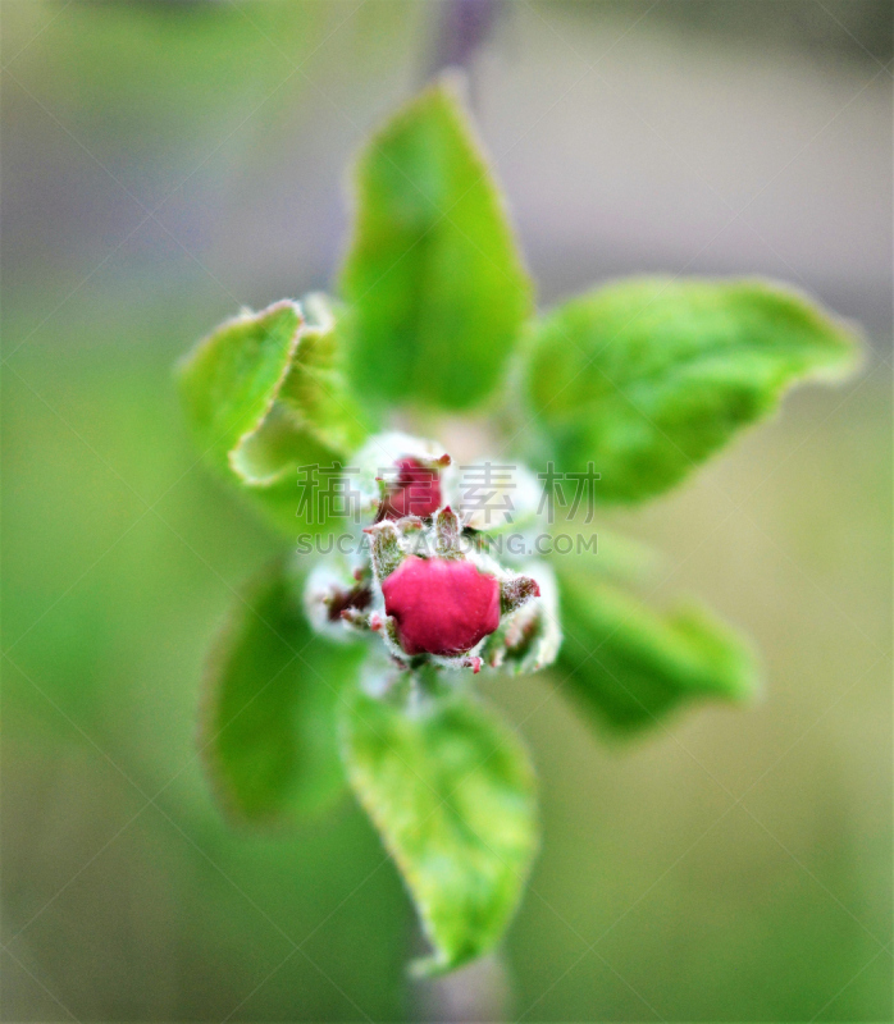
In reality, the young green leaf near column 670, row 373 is 1.6 cm wide.
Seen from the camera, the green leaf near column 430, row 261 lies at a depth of 11.3 cm.
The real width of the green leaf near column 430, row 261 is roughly 1.5 cm.
